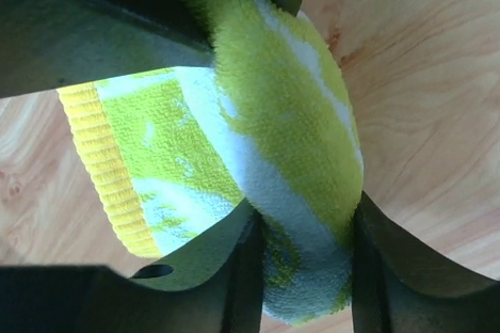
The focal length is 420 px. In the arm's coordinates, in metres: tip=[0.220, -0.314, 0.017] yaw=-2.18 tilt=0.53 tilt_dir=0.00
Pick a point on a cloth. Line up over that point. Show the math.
Cloth: pixel (178, 143)
Going straight down, the gripper lands at: (315, 185)
Offset right in the image ~ -0.042 m
Offset up in the image ~ 0.020 m
Image right, in the arm's axes = (cos(yaw), sin(yaw)) = (cos(-2.18), sin(-2.18)) = (-0.572, -0.820)
Image up, in the arm's axes = (-sin(yaw), cos(yaw)) = (0.820, -0.572)
Move = offset right * image right + offset up * image up = -0.042 * (-0.572, -0.820) + 0.020 * (0.820, -0.572) = (0.040, 0.023) m
New position = tip + move = (0.220, -0.314) + (0.040, 0.023) = (0.260, -0.291) m
Length of the move = sqrt(0.040**2 + 0.023**2) = 0.046 m
Lined up before moving (within 0.02 m)? 0.046 >= 0.02, so no
